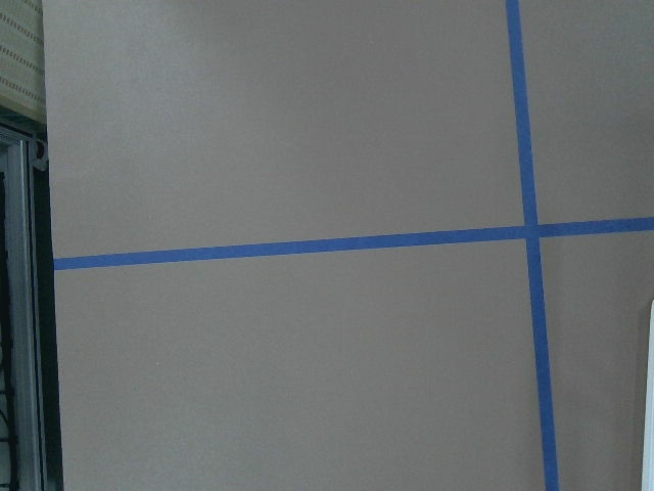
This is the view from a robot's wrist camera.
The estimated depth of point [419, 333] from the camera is 374 mm.
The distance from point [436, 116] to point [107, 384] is 350 mm.
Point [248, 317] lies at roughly 390 mm from the camera.
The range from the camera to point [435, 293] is 374 mm.
